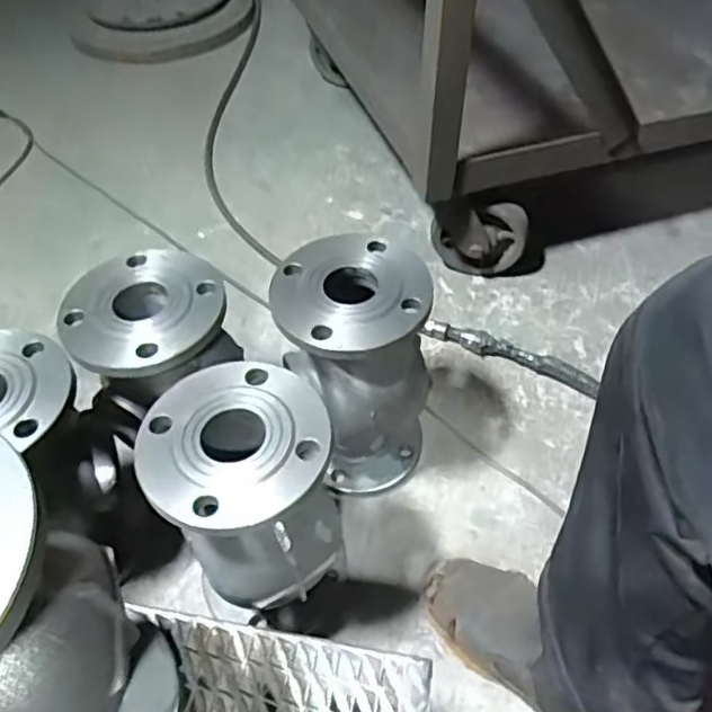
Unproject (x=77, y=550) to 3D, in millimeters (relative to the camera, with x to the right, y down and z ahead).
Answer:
(-152, 106, 368)

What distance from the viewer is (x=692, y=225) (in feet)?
3.697

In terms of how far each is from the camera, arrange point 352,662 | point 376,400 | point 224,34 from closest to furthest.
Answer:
point 352,662 → point 376,400 → point 224,34

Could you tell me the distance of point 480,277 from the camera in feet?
3.377

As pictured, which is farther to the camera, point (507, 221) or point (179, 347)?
point (507, 221)

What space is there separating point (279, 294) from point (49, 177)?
0.823 m

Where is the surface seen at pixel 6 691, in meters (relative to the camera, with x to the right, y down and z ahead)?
(-0.162, 0.156, 0.314)

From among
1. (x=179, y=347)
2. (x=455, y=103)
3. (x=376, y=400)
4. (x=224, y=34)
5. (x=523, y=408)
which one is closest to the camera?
(x=179, y=347)

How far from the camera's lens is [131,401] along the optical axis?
2.169 feet

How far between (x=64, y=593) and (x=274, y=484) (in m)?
0.193

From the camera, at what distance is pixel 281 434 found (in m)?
0.537

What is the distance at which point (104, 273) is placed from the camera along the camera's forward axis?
66.2cm

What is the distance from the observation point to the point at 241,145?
4.126 feet

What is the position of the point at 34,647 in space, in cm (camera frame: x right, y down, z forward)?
(-15.3, 13.9, 32.3)

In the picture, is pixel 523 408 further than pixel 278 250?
No

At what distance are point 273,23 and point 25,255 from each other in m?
0.979

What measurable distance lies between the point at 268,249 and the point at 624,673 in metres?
0.769

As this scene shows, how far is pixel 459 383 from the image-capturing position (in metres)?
0.913

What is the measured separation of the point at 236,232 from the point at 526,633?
2.477 feet

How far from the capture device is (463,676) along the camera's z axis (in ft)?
2.209

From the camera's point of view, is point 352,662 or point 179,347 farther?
point 179,347

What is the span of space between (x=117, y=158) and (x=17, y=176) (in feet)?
0.714

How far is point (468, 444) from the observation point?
84.7 cm
